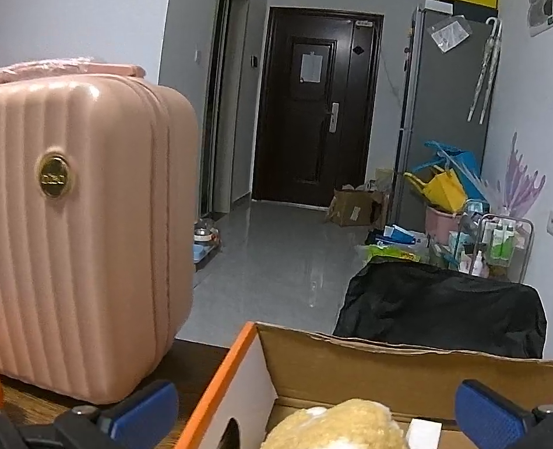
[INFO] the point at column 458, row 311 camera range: 948 millimeters
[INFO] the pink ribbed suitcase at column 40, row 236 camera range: 249 millimeters
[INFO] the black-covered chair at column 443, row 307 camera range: 965 millimeters
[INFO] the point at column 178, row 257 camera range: 340 millimeters
